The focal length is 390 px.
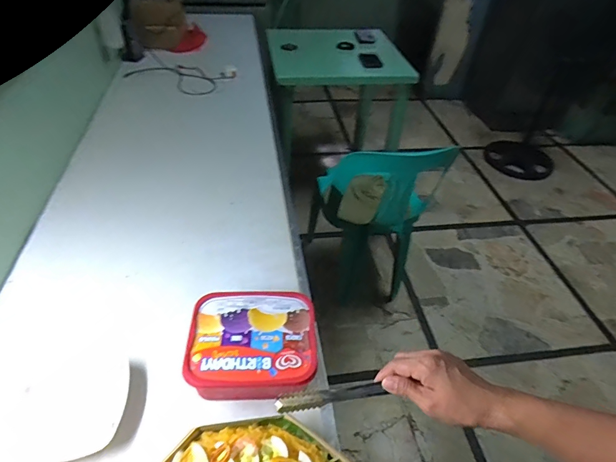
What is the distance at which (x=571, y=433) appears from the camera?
354 millimetres

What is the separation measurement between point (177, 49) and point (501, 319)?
1.80 m

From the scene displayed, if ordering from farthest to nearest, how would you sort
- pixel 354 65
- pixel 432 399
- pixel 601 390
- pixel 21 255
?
pixel 354 65 → pixel 601 390 → pixel 21 255 → pixel 432 399

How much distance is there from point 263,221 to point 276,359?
1.320ft

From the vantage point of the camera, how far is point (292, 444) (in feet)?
1.75

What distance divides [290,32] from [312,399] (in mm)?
1869

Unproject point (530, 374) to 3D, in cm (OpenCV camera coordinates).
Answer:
(79.0, 51.2, 139.0)

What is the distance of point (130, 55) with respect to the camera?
1531mm

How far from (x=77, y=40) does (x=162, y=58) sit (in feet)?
1.30

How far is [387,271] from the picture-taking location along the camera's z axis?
5.679 ft

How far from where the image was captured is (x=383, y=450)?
1.23 meters

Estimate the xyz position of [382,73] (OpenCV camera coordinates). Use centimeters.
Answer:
(33.6, -70.9, 176.8)

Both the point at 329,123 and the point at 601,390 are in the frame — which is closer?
the point at 601,390

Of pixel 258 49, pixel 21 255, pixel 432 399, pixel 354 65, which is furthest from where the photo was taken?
pixel 354 65

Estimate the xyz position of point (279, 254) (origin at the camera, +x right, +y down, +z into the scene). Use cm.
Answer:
(-6.2, 5.1, 85.1)

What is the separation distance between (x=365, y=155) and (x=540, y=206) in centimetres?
143.0

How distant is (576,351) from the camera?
1461 mm

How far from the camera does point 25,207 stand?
97.8 centimetres

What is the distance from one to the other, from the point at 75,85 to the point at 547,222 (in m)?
2.12

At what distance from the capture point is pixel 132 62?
152.4 cm

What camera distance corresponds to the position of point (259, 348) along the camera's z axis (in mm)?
591

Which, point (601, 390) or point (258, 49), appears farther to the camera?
point (258, 49)

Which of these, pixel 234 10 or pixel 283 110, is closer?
pixel 283 110
